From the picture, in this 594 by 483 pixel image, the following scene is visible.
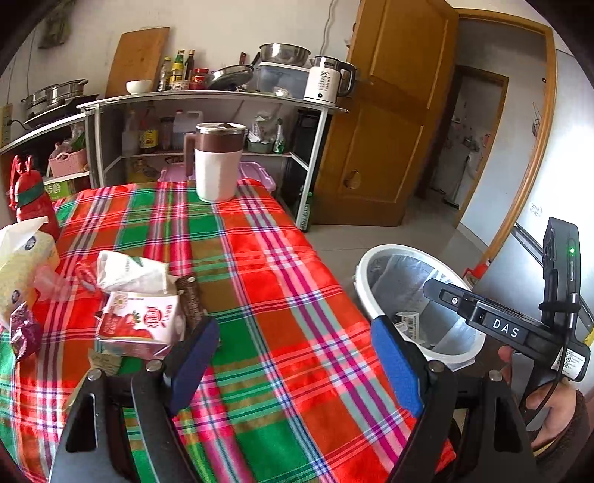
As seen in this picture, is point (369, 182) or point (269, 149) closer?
point (269, 149)

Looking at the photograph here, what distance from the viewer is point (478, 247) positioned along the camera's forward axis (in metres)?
1.936

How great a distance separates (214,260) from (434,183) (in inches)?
131.20

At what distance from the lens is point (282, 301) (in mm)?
244

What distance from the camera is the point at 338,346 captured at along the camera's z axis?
210 mm

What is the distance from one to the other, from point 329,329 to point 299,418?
0.102m

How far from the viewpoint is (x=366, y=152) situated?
49.24 inches

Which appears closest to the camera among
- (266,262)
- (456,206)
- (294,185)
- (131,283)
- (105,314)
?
(105,314)

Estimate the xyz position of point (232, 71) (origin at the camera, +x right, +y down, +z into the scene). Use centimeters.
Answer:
(-26.5, -72.4, 75.0)

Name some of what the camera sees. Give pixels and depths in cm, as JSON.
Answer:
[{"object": "jug", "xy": [219, 164], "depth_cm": 34.8}, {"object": "bench", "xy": [282, 283], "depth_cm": 26.3}, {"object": "milk carton", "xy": [142, 328], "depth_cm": 14.0}, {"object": "crumpled wrapper", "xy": [129, 274], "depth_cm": 16.7}]

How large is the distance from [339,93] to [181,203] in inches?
35.04

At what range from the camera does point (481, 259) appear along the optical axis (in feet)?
3.220

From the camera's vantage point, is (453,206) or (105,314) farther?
(453,206)

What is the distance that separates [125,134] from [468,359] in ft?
4.741

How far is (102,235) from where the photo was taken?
10.09 inches

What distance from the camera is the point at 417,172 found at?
4.715 feet

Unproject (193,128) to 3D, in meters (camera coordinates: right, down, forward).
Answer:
(-0.529, -0.590, 0.999)

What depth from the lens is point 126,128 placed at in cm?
82.3
